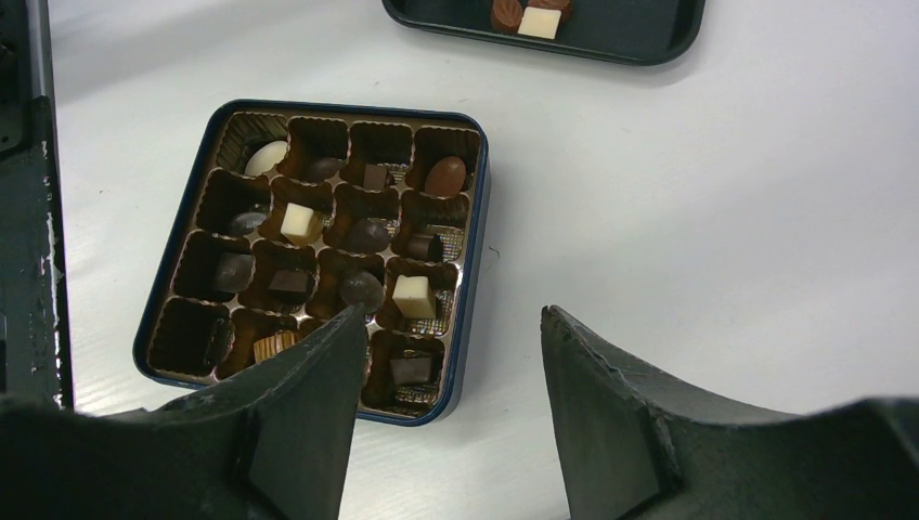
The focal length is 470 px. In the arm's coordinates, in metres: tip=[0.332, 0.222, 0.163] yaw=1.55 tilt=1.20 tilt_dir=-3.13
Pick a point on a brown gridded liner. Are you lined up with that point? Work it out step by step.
Brown gridded liner: at (403, 143)
Going straight down, the gripper lands at: (475, 363)
Error right in the image ≈ -0.044 m
Error up in the image ≈ 0.138 m
Image right, in the arm's axes = (cos(yaw), sin(yaw)) = (cos(1.55), sin(1.55)) = (0.021, 1.000)
Image up, in the arm's axes = (-sin(yaw), cos(yaw)) = (-1.000, 0.021)
Move = error right × image right + error up × image up = -0.044 × (0.021, 1.000) + 0.138 × (-1.000, 0.021) = (-0.139, -0.041) m
Goal = tip + move = (0.332, 0.222) + (-0.139, -0.041) = (0.193, 0.181) m
Length of the move = √((-0.139)² + (-0.041)²) = 0.145 m
Lined up (within 0.02 m)? 0.145 ≥ 0.02, so no
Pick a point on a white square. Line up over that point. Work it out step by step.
White square: at (531, 27)
Going straight down, the gripper lands at: (475, 363)
Error right in the image ≈ 0.045 m
Error up in the image ≈ 0.241 m
Image right, in the arm's axes = (cos(yaw), sin(yaw)) = (cos(1.55), sin(1.55)) = (0.021, 1.000)
Image up, in the arm's axes = (-sin(yaw), cos(yaw)) = (-1.000, 0.021)
Move = error right × image right + error up × image up = 0.045 × (0.021, 1.000) + 0.241 × (-1.000, 0.021) = (-0.240, 0.050) m
Goal = tip + move = (0.332, 0.222) + (-0.240, 0.050) = (0.092, 0.272) m
Length of the move = √((-0.240)² + 0.050²) = 0.245 m
Lined up before the move (within 0.02 m)? 0.245 ≥ 0.02, so no
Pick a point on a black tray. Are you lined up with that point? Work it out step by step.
Black tray: at (623, 31)
Going straight down, the gripper lands at: (475, 363)
Error right in the image ≈ 0.116 m
Error up in the image ≈ 0.245 m
Image right, in the arm's axes = (cos(yaw), sin(yaw)) = (cos(1.55), sin(1.55)) = (0.021, 1.000)
Image up, in the arm's axes = (-sin(yaw), cos(yaw)) = (-1.000, 0.021)
Move = error right × image right + error up × image up = 0.116 × (0.021, 1.000) + 0.245 × (-1.000, 0.021) = (-0.243, 0.121) m
Goal = tip + move = (0.332, 0.222) + (-0.243, 0.121) = (0.089, 0.343) m
Length of the move = √((-0.243)² + 0.121²) = 0.271 m
Lined up (within 0.02 m)? 0.271 ≥ 0.02, so no
